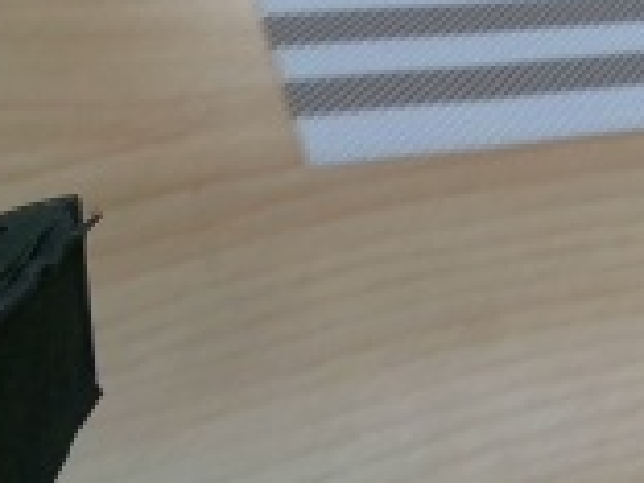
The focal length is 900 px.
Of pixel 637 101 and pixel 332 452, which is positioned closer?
pixel 332 452

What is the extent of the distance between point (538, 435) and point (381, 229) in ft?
0.171

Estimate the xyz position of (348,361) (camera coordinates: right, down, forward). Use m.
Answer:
(0.005, 0.022, 0.171)

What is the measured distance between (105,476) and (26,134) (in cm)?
7.6

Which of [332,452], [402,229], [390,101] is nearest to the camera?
[332,452]

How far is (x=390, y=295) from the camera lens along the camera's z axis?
180mm

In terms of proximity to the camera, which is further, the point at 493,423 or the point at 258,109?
the point at 258,109

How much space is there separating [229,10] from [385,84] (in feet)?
0.142

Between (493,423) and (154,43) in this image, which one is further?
(154,43)

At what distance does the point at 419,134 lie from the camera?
0.205 m

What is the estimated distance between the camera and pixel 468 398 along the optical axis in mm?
170

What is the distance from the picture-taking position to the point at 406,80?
21.4 centimetres

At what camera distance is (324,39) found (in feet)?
0.714

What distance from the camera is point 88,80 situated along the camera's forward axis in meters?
0.200

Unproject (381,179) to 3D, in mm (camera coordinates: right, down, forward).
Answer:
(13, -14, 196)

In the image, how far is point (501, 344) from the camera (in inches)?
6.98

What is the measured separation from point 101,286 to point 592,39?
14.3 centimetres

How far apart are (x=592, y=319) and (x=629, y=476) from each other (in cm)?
3.3

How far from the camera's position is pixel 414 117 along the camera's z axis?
0.207 m

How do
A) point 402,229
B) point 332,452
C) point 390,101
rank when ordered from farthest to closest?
point 390,101, point 402,229, point 332,452

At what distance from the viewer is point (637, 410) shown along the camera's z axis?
0.569 ft

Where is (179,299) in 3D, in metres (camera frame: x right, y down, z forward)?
(-0.027, 0.011, 0.173)

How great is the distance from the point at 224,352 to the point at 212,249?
0.023 meters
